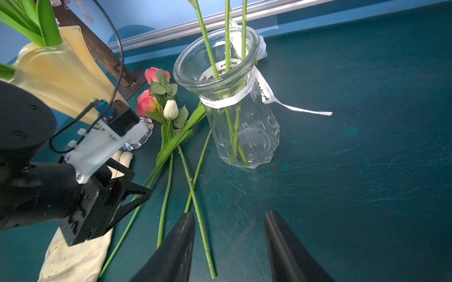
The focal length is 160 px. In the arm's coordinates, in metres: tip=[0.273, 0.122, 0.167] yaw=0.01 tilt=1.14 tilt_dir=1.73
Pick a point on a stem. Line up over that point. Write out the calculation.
Stem: at (189, 201)
Going straight down, the gripper lands at: (262, 247)
Gap right in the picture: about -0.119 m
Gap up in the picture: about 0.065 m
Picture right, in the arm's axes = (cos(yaw), sin(yaw)) = (cos(0.01), sin(0.01)) = (1.000, 0.010)
Picture up, in the arm's axes = (-sin(yaw), cos(yaw)) = (-0.010, 1.000)
Move = gap right * picture right + gap up * picture up = -0.119 * (1.000, 0.010) + 0.065 * (-0.010, 1.000) = (-0.120, 0.064) m
New position = tip + move = (0.273, 0.122) + (-0.120, 0.064) = (0.153, 0.186) m
Distance to move = sqrt((-0.120)^2 + 0.064^2) = 0.136 m
Lined up before moving (within 0.02 m)? 0.136 >= 0.02, so no
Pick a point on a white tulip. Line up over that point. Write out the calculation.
White tulip: at (170, 111)
Going straight down, the gripper lands at: (262, 247)
Gap right in the picture: about -0.178 m
Gap up in the picture: about 0.253 m
Picture right, in the arm's axes = (cos(yaw), sin(yaw)) = (cos(0.01), sin(0.01)) = (1.000, 0.010)
Picture up, in the arm's axes = (-sin(yaw), cos(yaw)) = (-0.010, 1.000)
Move = gap right * picture right + gap up * picture up = -0.178 * (1.000, 0.010) + 0.253 * (-0.010, 1.000) = (-0.181, 0.251) m
New position = tip + move = (0.273, 0.122) + (-0.181, 0.251) = (0.092, 0.373) m
Distance to move = sqrt((-0.181)^2 + 0.251^2) = 0.309 m
Lined up before moving (within 0.02 m)? 0.309 >= 0.02, so no
